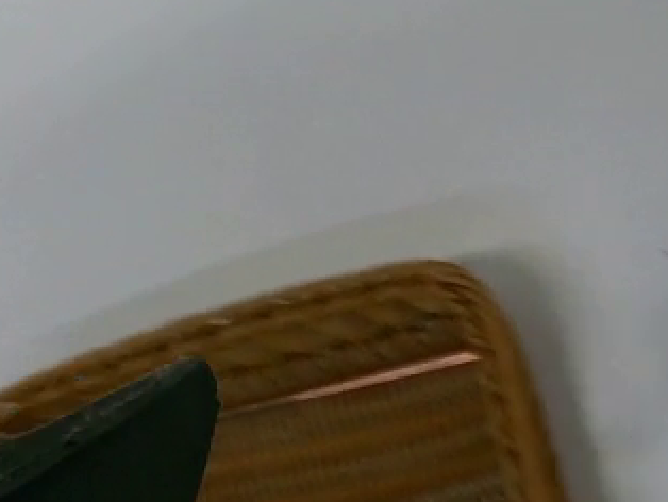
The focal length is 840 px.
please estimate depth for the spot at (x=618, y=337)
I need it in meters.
Somewhere near 0.37 m.
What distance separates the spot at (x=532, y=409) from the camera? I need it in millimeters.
Roughly 341 mm from the viewpoint.
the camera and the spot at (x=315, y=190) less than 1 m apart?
yes
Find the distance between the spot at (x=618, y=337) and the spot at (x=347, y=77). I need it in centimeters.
It's about 20 cm.
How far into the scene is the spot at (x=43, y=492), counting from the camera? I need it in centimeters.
The depth is 10 cm.
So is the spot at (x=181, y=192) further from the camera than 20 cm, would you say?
yes
